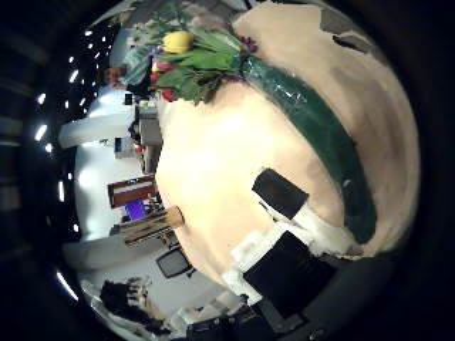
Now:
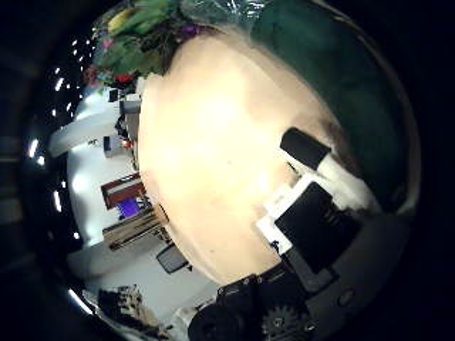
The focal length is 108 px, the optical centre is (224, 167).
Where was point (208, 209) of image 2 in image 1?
[235, 210]
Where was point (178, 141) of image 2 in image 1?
[216, 158]
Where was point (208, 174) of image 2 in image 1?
[241, 184]
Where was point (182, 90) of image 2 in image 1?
[224, 123]
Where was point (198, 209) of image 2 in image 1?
[225, 210]
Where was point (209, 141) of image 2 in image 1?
[245, 163]
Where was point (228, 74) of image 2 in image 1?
[262, 124]
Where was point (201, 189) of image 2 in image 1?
[232, 195]
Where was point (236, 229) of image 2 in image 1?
[257, 223]
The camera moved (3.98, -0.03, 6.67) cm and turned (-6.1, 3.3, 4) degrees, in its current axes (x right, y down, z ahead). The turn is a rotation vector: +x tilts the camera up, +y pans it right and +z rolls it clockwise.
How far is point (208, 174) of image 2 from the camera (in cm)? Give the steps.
Match in image 1: (241, 184)
Lens distortion: small
Corrected for the turn = (241, 184) rotated by (6.1, -3.3, -4) degrees = (235, 171)
Shift in x = 235 - 208 = 27 px
Pixels from centre = 235 - 224 = 11 px
Depth = (focal length * move right - pixels from centre * move ahead) / shift = (108 * 3.98 - 11 * 6.67) / 27 = (429.84 - 73.37) / 27 = 356.47 / 27 = 13.2 cm
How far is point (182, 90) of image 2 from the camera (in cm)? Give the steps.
Match in image 1: (224, 123)
Lens distortion: too large to triangulate
Depth by eye: about 12.1 cm
